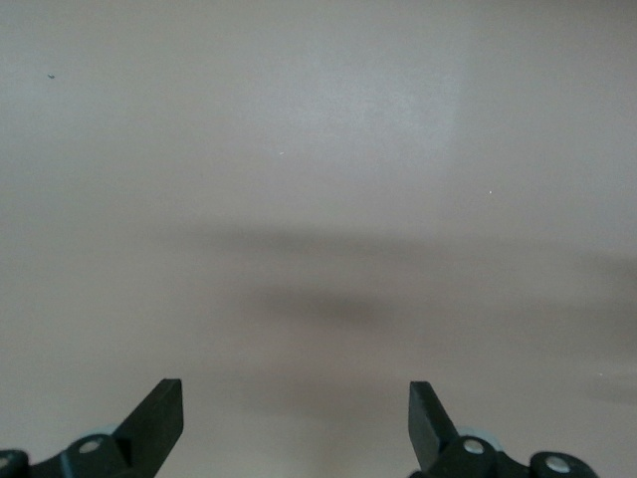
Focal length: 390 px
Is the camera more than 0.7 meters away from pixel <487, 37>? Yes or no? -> no
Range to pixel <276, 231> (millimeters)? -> About 518 millimeters from the camera.
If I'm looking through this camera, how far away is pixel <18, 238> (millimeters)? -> Approximately 537 millimeters.
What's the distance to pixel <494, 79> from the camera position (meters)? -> Close to 0.467 meters.
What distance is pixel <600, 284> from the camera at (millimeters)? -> Pixel <600, 284> sits about 512 millimeters away.
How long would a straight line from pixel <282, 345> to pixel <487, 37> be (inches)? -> Roughly 18.7 inches in a straight line.
